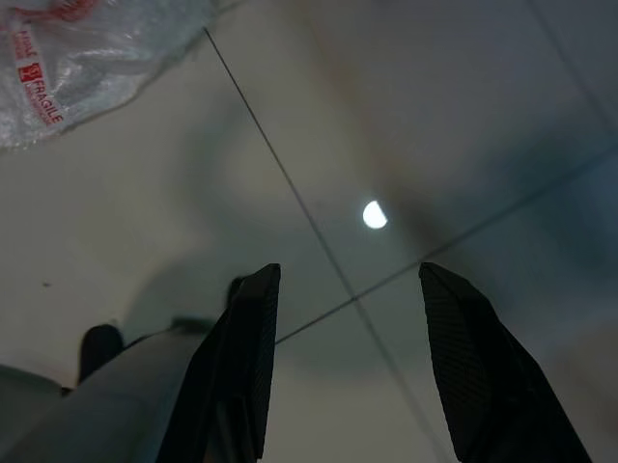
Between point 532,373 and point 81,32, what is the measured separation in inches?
28.03

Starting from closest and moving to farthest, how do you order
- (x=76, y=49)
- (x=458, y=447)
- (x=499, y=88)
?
(x=458, y=447) → (x=76, y=49) → (x=499, y=88)

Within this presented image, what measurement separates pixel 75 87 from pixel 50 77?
1.44 inches

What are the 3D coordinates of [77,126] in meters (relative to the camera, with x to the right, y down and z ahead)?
(-0.392, -0.168, 0.655)

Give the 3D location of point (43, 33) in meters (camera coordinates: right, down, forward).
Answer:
(-0.409, -0.297, 0.597)

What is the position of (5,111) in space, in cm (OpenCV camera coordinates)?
(-47.8, -18.0, 60.9)

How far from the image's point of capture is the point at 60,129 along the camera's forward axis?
0.63m

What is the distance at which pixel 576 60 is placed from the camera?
90.5 centimetres

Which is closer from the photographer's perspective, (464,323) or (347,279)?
(464,323)

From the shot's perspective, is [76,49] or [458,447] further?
[76,49]

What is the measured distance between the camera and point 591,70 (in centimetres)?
90.5

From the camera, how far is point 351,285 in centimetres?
67.2

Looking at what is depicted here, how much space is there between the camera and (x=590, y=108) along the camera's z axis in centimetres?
90.2

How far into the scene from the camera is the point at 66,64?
0.60m

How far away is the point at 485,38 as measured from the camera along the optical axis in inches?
35.71

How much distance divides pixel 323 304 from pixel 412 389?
20.6 cm

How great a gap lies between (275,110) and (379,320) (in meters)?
0.41

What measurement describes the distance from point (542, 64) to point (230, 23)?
71.9 cm

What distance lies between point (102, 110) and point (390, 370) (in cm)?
64.8

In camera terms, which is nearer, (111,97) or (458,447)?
(458,447)

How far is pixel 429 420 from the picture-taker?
2.126 ft

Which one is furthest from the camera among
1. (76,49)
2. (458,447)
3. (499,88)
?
(499,88)

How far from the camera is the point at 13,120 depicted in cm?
61.3
